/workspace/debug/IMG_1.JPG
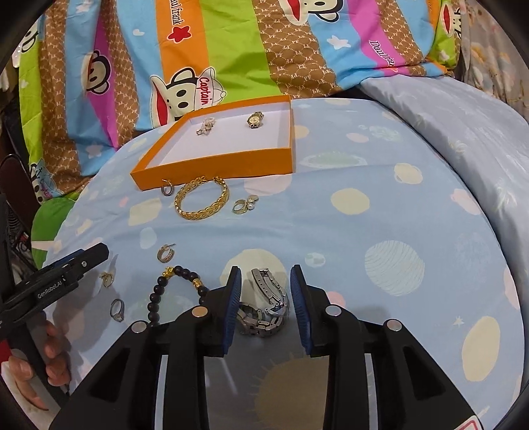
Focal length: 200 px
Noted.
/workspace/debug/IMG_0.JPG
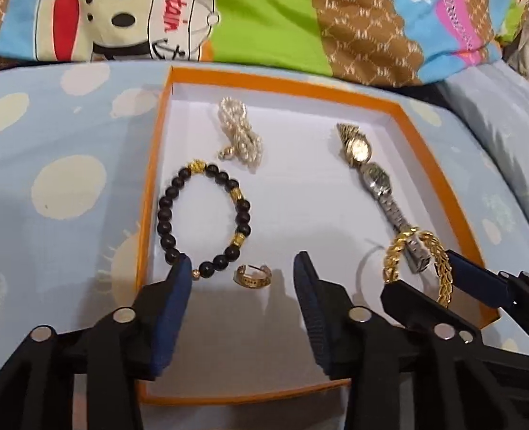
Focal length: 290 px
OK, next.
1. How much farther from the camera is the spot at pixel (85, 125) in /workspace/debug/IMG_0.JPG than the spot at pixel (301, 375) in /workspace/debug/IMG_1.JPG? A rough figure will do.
79 mm
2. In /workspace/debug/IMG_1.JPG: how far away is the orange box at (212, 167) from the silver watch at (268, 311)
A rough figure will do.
156 mm
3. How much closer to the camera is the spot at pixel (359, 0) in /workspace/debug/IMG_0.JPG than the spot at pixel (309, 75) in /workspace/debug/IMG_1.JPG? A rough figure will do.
62 mm
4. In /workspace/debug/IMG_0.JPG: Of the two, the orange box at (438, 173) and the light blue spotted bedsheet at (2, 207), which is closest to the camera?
The light blue spotted bedsheet
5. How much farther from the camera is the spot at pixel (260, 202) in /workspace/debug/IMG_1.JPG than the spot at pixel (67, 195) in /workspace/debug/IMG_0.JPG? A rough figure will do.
44 mm
